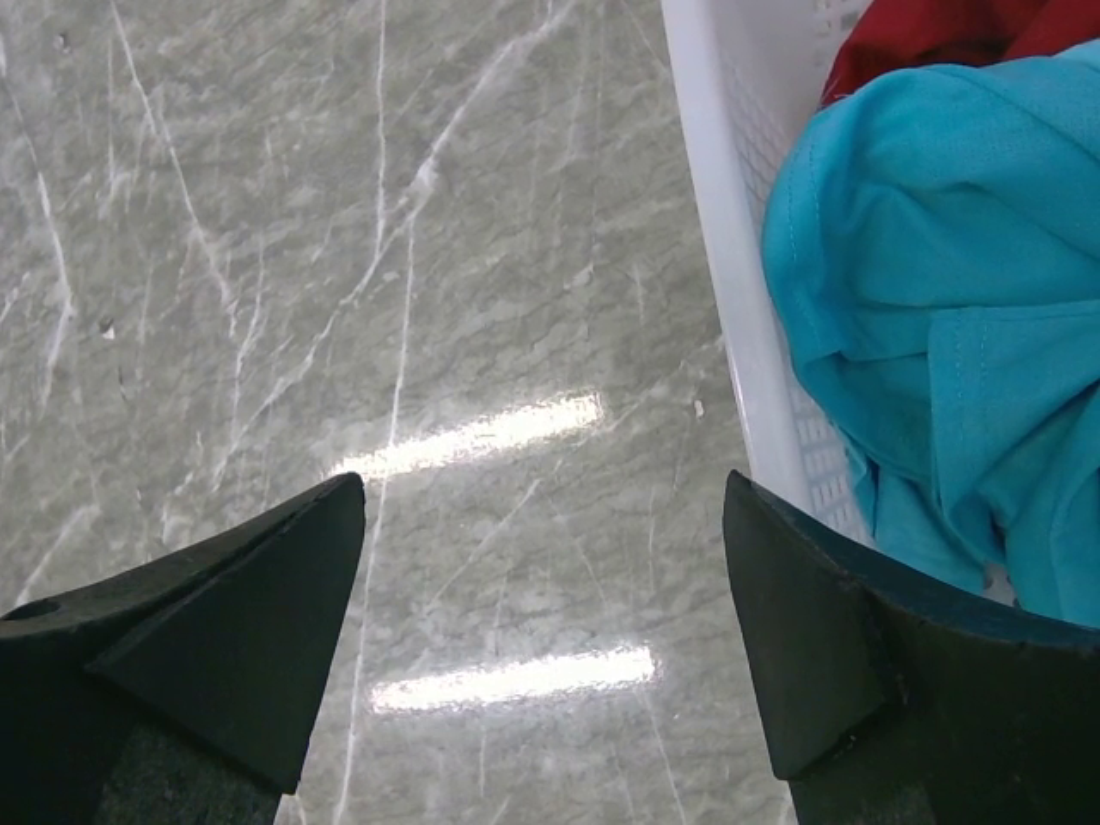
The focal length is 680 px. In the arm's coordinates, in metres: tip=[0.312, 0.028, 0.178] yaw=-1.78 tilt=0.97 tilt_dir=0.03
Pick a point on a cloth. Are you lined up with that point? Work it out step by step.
Cloth: at (934, 239)
Going straight down, the gripper lands at: (675, 471)
Offset right in the picture ≈ 0.095 m
Offset up in the picture ≈ 0.074 m
Picture right, in the arm's axes = (cos(yaw), sin(yaw)) = (cos(-1.78), sin(-1.78)) = (-0.208, -0.978)
Picture up, in the arm's axes = (-sin(yaw), cos(yaw)) = (0.978, -0.208)
Move = offset right · picture right + offset up · picture up = 0.095 · (-0.208, -0.978) + 0.074 · (0.978, -0.208) = (0.053, -0.108) m
Target = tip + move = (0.312, 0.028) + (0.053, -0.108) = (0.365, -0.080) m
Length of the move = √(0.053² + (-0.108)²) = 0.120 m
Lined up (within 0.02 m)? 0.120 ≥ 0.02, so no
